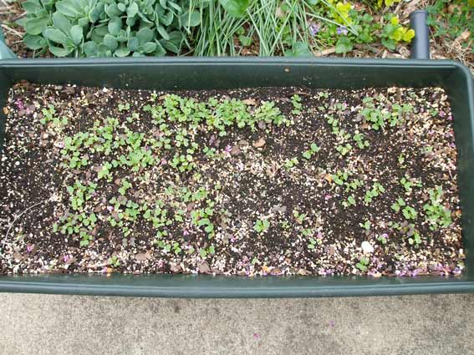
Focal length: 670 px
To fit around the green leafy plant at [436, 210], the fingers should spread 3.8 cm.
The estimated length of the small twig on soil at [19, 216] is 10.5 cm.
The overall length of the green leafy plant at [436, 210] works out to 6.0 cm.
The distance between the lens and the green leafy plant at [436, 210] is 103.9 cm.
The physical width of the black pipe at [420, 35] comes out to 2.4 cm.
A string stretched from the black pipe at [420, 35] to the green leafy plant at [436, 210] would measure 31.5 cm.
